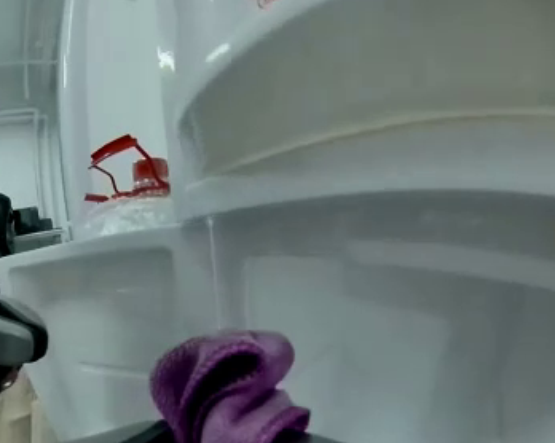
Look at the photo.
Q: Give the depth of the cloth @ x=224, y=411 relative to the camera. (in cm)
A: around 6.3cm
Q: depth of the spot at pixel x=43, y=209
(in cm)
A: around 272.7cm
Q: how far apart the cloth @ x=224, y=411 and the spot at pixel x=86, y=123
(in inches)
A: around 34.4in
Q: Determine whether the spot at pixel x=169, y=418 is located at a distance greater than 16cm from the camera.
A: no
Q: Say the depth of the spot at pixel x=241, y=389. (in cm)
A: around 7.0cm
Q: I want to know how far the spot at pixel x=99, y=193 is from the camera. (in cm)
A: around 62.6cm
